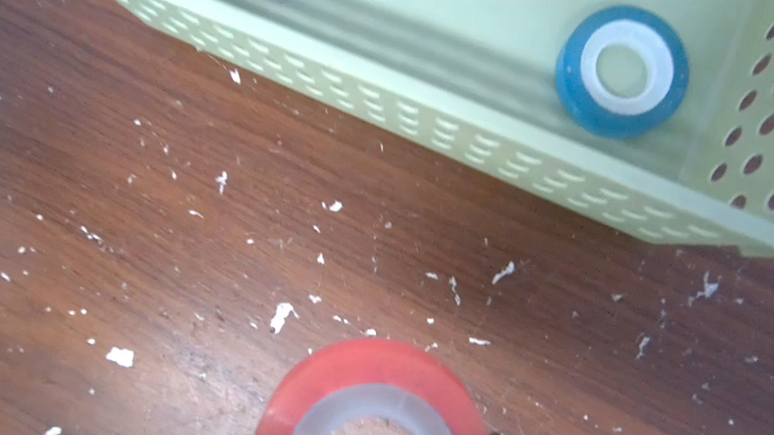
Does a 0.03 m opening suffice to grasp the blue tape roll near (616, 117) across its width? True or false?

False

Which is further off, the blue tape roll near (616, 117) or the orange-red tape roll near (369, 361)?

The blue tape roll

